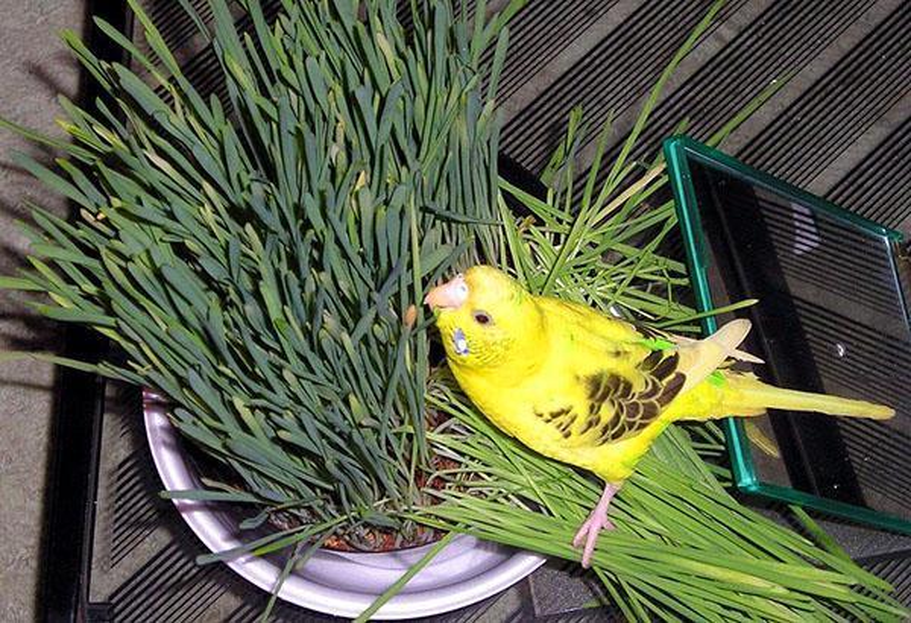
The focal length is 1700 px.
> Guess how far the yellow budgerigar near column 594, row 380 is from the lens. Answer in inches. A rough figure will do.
The depth is 26 inches.
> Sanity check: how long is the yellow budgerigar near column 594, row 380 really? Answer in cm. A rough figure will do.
Somewhere around 17 centimeters.
